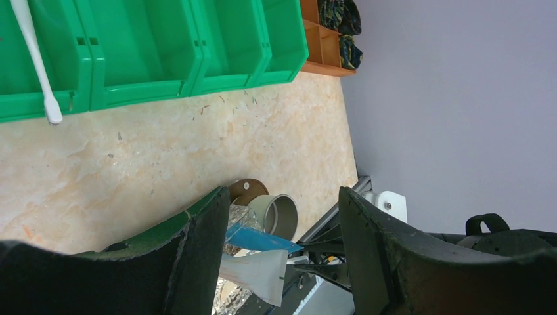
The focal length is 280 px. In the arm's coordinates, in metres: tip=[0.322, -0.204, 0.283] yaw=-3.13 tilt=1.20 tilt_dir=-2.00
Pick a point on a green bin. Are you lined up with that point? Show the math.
Green bin: at (144, 42)
Where the gripper would land if lowered straight down: (109, 193)
Gap right in the picture ≈ 0.020 m
Gap up in the picture ≈ 0.194 m
Picture right, in the arm's axes = (cos(yaw), sin(yaw)) = (cos(-3.13), sin(-3.13)) = (-1.000, -0.012)
Picture up, in the arm's axes = (-sin(yaw), cos(yaw)) = (0.012, -1.000)
Move = gap right × picture right + gap up × picture up = 0.020 × (-1.000, -0.012) + 0.194 × (0.012, -1.000) = (-0.018, -0.194) m
Goal = tip + move = (0.322, -0.204) + (-0.018, -0.194) = (0.304, -0.398) m
Distance to move = √((-0.018)² + (-0.194)²) = 0.195 m
Lined up (within 0.02 m)? 0.195 ≥ 0.02, so no
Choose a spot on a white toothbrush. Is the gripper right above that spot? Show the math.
White toothbrush: at (54, 121)
Where the gripper would land if lowered straight down: (109, 193)
Gap right in the picture ≈ -0.068 m
Gap up in the picture ≈ 0.064 m
Picture right, in the arm's axes = (cos(yaw), sin(yaw)) = (cos(-3.13), sin(-3.13)) = (-1.000, -0.012)
Picture up, in the arm's axes = (-sin(yaw), cos(yaw)) = (0.012, -1.000)
Move = gap right × picture right + gap up × picture up = -0.068 × (-1.000, -0.012) + 0.064 × (0.012, -1.000) = (0.069, -0.063) m
Goal = tip + move = (0.322, -0.204) + (0.069, -0.063) = (0.391, -0.267) m
Distance to move = √(0.069² + (-0.063)²) = 0.093 m
Lined up (within 0.02 m)? 0.093 ≥ 0.02, so no
